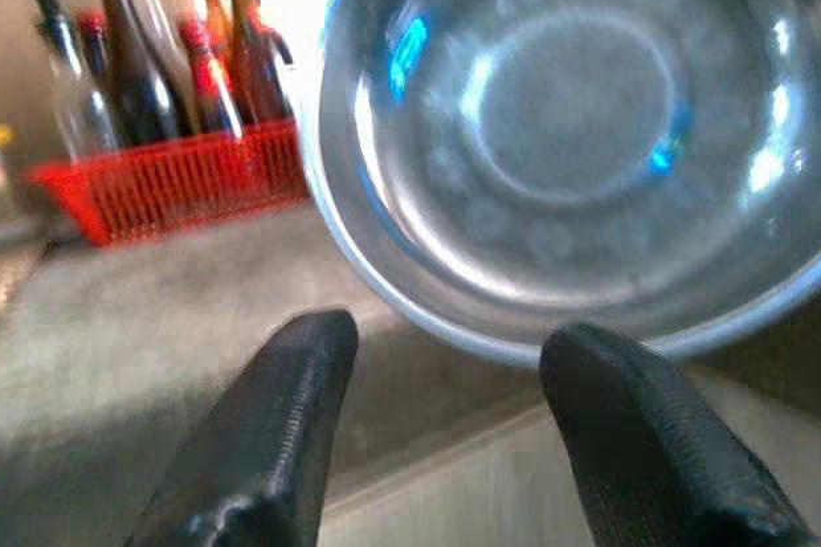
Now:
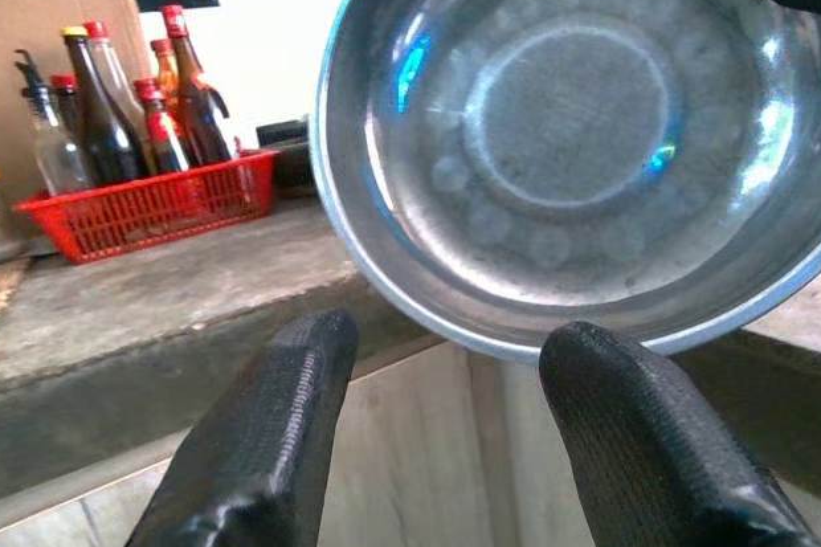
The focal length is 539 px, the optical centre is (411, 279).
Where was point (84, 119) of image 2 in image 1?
[114, 66]
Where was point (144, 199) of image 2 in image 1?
[188, 167]
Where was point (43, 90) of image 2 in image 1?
[63, 26]
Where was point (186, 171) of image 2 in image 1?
[239, 134]
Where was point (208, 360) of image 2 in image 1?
hidden
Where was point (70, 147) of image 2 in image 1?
[97, 101]
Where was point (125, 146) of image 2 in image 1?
[164, 101]
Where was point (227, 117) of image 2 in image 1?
[291, 67]
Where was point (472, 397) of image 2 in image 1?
hidden
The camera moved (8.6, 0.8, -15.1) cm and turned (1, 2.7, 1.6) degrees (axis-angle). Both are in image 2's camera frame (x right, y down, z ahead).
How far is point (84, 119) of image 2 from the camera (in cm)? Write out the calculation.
In image 1: (114, 66)
Lens distortion: small
Without the rotation = (114, 66) rotated by (-1, -2.7, -1.6) degrees = (76, 80)
Disparity in y = 80 − 119 = -39 px
Pixels from centre = 80 − 279 = -199 px
Depth = (focal length × move down − pixels from centre × move ahead) / disparity = (539 × 0.8 − (-199) × (-15.1)) / (-39) = (431.2 − 3004.9) / (-39) = -2573.7 / (-39) = 66.0 cm
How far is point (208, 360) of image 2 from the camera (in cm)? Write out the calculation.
In image 1: hidden, so can't triangulate
Estimated depth ≈ 39.7 cm
